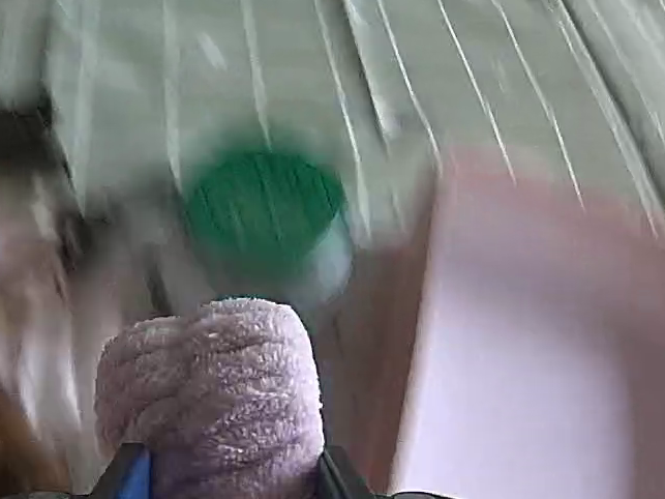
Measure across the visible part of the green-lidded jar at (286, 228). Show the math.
Actual size: about 6.4 cm
Opposite edges: (183, 207), (350, 241)
Size in the image = sqrt((350 - 183)^2 + (241 - 207)^2) = 170 px
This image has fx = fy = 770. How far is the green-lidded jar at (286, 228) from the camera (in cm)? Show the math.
Depth = focal length * actual size / size in the image = 770 * 6.4 / 170 = 29.0 cm
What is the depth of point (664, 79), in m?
0.51
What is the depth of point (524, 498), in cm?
31.5
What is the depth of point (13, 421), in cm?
26.5
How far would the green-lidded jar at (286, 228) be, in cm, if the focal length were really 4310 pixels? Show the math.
Depth = focal length * actual size / size in the image = 4310 * 6.4 / 170 = 162.3 cm
